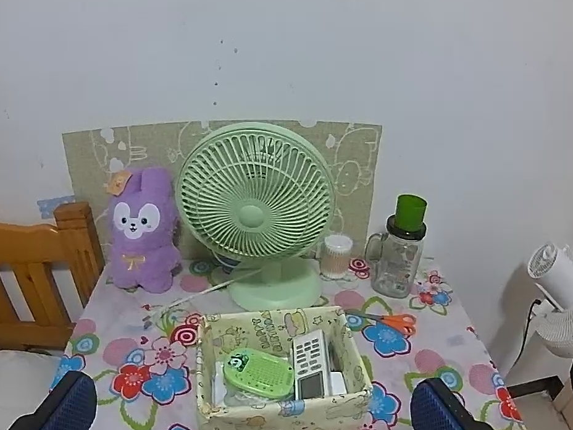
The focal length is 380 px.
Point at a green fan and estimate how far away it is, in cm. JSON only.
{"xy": [254, 194], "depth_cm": 48.2}
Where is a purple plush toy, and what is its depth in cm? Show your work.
Location: (145, 256)
Edge pixels: (145, 168), (145, 289)
Apparent size = 289 - 168 = 121 px
Real size ≈ 22.6 cm
Depth = focal length · real size / apparent size = 380 · 22.6 / 121 = 71.0 cm
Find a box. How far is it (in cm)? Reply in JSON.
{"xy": [289, 421], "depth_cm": 40.7}
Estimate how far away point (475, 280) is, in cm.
86.5
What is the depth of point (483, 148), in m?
0.667
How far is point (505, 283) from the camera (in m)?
0.876
